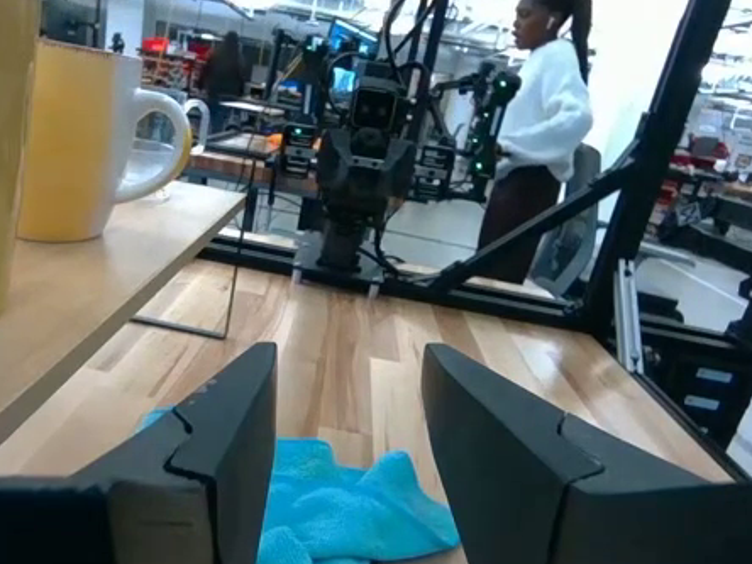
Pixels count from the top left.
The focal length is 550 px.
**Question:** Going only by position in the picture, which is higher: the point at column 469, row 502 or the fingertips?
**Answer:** the fingertips

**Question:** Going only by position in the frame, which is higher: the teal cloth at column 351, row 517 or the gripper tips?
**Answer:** the gripper tips

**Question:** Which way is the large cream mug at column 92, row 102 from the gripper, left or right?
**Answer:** left

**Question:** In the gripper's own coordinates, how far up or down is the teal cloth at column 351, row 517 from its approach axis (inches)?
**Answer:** down: 7.0

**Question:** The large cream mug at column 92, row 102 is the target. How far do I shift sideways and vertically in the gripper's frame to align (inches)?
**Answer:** left: 4.6, then up: 1.7

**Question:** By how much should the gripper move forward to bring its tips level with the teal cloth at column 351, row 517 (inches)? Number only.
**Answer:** 5.8

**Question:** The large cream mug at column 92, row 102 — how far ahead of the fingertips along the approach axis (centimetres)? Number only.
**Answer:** 18.4

